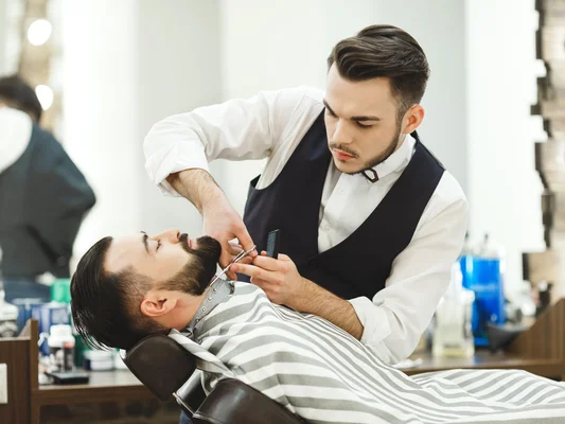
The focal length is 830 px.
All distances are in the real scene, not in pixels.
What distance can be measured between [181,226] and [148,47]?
65 cm

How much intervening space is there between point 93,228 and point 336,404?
4.94 ft

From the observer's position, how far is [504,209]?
135 inches

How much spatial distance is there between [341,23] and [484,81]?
26.0 inches

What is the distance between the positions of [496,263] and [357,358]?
137 cm

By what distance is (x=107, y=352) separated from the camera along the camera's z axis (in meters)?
2.63

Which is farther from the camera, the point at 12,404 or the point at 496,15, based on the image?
the point at 496,15

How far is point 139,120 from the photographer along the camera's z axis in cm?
293

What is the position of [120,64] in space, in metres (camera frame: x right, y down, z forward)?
(-0.57, -0.52, 2.94)

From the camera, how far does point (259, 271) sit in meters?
1.79

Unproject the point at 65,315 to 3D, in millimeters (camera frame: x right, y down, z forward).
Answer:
(-695, 331, 2659)

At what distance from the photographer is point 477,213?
3.45 m

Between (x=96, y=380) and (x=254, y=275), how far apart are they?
2.98 ft

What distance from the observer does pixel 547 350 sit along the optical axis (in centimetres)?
277

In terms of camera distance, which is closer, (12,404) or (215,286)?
(215,286)

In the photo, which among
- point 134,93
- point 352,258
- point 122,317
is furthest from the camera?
point 134,93

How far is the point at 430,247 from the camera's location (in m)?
2.12

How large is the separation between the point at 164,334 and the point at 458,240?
817mm

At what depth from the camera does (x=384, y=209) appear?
2112 mm

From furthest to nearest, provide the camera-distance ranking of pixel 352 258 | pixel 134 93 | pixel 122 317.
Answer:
1. pixel 134 93
2. pixel 352 258
3. pixel 122 317

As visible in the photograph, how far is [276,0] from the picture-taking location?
10.5 ft

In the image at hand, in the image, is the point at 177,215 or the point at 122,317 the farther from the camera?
the point at 177,215

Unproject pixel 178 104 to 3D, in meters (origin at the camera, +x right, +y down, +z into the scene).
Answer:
(-0.37, -0.39, 2.99)
